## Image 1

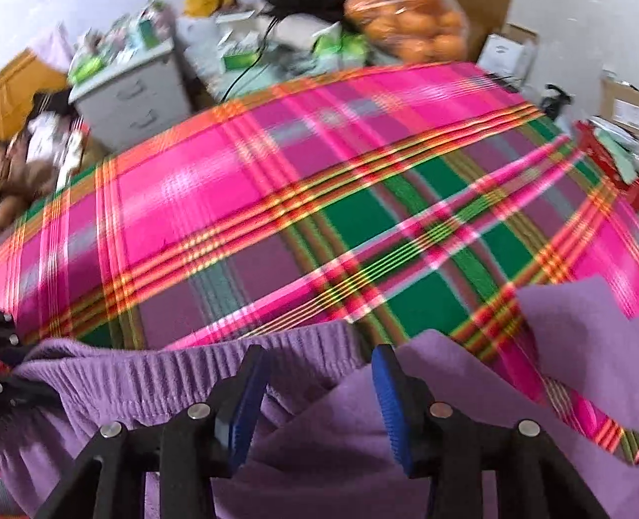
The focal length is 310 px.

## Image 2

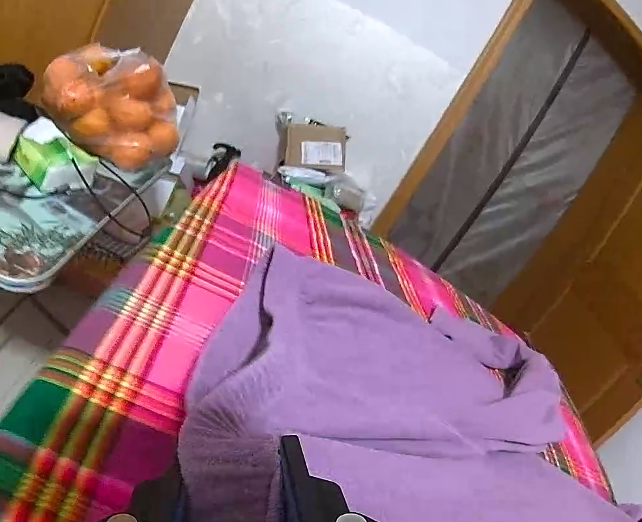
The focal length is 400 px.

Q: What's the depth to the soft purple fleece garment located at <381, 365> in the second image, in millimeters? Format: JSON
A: {"estimate_mm": 300}
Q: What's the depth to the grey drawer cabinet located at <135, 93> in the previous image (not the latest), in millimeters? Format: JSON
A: {"estimate_mm": 816}
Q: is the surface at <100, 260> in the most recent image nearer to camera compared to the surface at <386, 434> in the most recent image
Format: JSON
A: {"estimate": false}
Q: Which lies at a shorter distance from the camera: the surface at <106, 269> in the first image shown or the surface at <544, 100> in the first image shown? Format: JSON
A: {"estimate": "surface at <106, 269> in the first image shown"}
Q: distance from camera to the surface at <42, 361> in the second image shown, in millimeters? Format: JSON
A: {"estimate_mm": 823}
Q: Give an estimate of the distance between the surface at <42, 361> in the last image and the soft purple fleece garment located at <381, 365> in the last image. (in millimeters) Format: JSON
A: {"estimate_mm": 932}
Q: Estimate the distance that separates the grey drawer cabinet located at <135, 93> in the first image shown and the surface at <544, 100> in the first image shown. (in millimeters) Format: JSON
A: {"estimate_mm": 1485}
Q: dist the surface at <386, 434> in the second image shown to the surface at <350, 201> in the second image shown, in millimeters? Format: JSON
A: {"estimate_mm": 1086}
